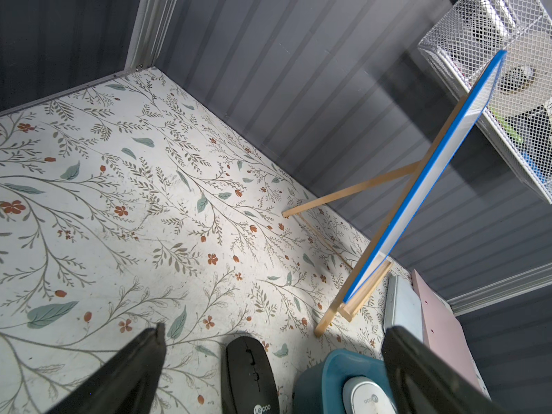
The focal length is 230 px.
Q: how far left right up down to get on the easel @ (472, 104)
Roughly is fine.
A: I'd say 183 mm to the right and 71 mm up.
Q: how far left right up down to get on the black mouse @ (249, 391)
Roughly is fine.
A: I'd say 22 mm to the left and 175 mm down.
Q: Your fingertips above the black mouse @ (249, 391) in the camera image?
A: Yes.
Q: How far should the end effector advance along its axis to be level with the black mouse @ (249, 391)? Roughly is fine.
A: 69 mm along the approach axis.
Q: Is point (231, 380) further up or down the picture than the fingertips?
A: Point (231, 380) is further down in the picture.
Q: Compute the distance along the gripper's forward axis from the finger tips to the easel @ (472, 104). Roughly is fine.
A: 164 mm forward.
